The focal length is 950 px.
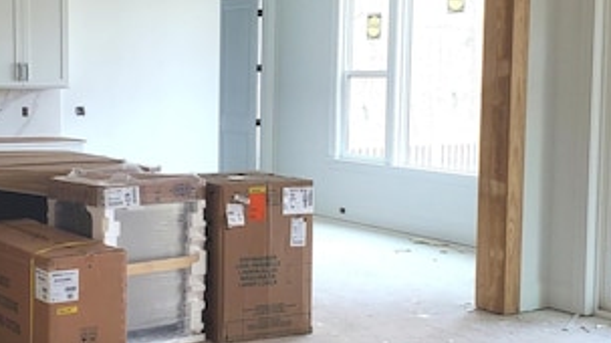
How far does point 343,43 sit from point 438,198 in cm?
182

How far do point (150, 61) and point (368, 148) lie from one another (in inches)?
83.3

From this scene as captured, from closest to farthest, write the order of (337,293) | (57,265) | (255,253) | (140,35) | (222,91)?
(57,265), (255,253), (337,293), (140,35), (222,91)

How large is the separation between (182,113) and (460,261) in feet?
9.67

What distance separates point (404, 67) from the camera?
8.15m

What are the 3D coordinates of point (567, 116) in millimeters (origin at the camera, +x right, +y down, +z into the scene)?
(1439, -308, 5416)

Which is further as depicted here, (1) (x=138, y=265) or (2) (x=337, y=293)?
(2) (x=337, y=293)

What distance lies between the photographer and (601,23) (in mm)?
5277

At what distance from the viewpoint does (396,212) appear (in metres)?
8.21

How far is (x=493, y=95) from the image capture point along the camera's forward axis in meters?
5.42

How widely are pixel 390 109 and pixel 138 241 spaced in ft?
13.6

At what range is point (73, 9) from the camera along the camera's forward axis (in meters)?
7.78

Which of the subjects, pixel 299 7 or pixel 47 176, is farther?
pixel 299 7

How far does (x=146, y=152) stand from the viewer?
8.33 m

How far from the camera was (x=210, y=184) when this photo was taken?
4675 millimetres

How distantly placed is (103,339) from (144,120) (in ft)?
14.6

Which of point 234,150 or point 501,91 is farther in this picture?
point 234,150

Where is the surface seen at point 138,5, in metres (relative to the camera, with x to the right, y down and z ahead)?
(-1.45, -1.45, 8.15)

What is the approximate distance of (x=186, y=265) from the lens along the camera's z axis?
453 centimetres

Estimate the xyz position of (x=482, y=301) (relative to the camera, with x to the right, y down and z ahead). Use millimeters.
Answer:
(997, 735, 5536)

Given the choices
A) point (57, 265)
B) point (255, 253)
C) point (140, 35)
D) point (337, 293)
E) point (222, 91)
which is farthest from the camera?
point (222, 91)

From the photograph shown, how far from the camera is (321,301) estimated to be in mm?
5592

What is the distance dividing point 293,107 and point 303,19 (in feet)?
2.83
